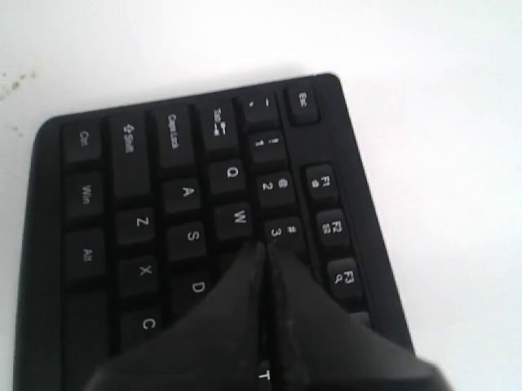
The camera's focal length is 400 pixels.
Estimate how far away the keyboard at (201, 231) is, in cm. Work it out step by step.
Real size ≈ 14.3 cm
Edge pixels: (22, 254), (374, 210)
Apparent size = √((374 - 22)² + (254 - 210)²) = 355 px
Depth = focal length × real size / apparent size = 400 × 14.3 / 355 = 16.1 cm
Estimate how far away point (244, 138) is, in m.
0.173
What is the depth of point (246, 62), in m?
0.209
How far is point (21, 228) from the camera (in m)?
0.179
